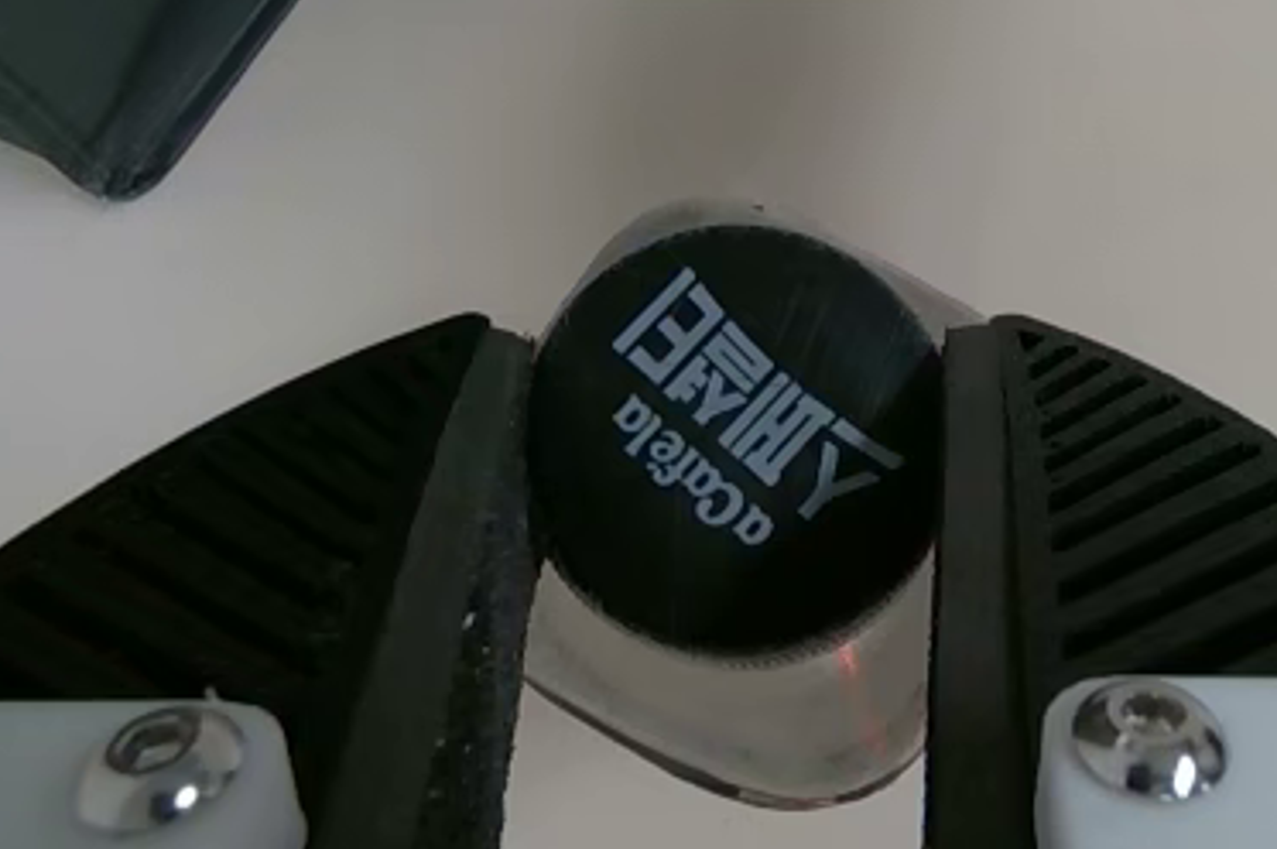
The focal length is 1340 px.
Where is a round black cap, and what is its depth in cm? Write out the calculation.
Location: (737, 385)
Edges: (734, 224), (734, 655)
Apparent size = 655 - 224 = 431 px
True size ≈ 3.8 cm
Distance from the camera = focal length * true size / apparent size = 1340 * 3.8 / 431 = 11.8 cm
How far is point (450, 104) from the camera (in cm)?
33.3
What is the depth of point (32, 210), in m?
0.325
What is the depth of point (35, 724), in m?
0.070
